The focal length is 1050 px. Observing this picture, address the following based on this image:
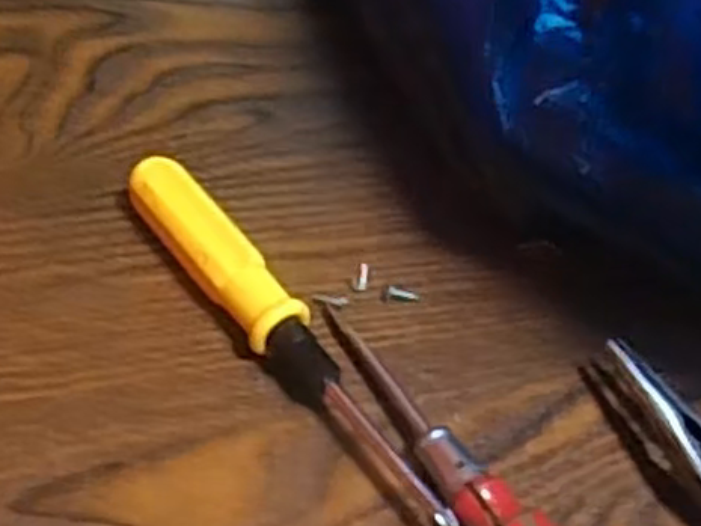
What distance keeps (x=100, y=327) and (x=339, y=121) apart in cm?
12.1

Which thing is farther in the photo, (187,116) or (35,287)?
(187,116)

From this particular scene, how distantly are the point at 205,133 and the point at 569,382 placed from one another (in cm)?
15.4

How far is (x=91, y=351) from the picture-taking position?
0.318 meters

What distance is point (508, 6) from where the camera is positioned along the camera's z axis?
0.322 metres

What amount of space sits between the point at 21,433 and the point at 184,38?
0.179 m

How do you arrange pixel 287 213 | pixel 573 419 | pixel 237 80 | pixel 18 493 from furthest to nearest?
pixel 237 80 → pixel 287 213 → pixel 573 419 → pixel 18 493

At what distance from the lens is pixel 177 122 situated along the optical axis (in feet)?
1.247

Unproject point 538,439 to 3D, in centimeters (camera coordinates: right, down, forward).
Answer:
(5.6, 5.3, 31.2)

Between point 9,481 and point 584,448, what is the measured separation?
16.7cm

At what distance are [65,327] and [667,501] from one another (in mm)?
188

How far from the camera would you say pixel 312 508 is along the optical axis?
0.289m

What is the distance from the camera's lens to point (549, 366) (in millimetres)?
330

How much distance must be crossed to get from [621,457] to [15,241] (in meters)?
0.203

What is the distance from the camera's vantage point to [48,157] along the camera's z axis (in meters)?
0.364

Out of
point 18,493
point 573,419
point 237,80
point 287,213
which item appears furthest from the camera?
point 237,80

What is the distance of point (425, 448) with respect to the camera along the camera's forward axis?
29.2 cm

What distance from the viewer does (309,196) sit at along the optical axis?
364mm

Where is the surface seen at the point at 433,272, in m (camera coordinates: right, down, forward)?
(0.027, 0.003, 0.350)

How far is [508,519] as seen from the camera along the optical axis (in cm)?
27.1

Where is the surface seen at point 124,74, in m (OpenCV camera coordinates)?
(-0.085, -0.070, 0.393)

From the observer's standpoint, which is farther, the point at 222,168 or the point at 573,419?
the point at 222,168
